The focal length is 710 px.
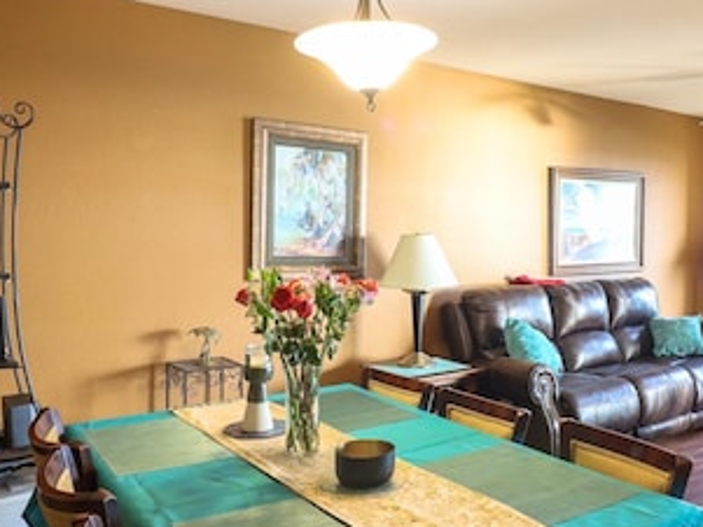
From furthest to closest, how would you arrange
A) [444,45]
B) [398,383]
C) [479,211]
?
1. [479,211]
2. [444,45]
3. [398,383]

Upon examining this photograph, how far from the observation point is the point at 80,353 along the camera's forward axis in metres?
3.52

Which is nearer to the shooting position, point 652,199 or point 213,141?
point 213,141

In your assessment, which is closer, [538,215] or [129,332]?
[129,332]

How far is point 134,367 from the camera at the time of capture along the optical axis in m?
3.66

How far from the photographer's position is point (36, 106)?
11.1ft

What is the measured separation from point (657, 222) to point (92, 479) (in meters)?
5.26

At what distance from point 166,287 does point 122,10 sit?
1.35 m

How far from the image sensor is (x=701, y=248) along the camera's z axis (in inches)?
250

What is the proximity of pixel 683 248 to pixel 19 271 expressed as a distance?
5293mm

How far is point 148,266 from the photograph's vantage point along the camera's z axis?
3678 millimetres

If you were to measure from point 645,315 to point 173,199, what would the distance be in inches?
140

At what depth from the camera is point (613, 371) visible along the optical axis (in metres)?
4.44

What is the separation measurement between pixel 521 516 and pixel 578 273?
13.5ft

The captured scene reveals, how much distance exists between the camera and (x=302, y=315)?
1956 mm

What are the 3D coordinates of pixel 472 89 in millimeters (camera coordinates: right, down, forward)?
(843, -1190, 4778)

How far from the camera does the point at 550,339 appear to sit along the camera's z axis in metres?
4.70

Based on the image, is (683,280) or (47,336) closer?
(47,336)

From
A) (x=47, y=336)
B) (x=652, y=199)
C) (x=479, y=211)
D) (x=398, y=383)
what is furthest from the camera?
(x=652, y=199)

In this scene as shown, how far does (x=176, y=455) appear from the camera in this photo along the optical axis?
2.15 meters

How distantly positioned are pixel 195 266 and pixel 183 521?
7.37ft

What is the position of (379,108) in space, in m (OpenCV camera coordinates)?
(0.19, -0.95, 4.36)

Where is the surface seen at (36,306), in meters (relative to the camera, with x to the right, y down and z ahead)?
(-1.38, 0.19, 3.43)
